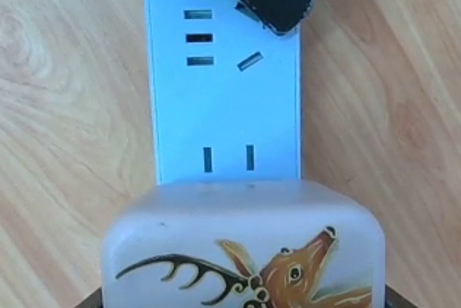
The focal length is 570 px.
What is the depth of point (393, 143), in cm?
19.9
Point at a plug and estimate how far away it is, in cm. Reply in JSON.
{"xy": [223, 78], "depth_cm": 15.6}
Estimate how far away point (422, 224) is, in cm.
20.7
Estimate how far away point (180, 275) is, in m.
0.107
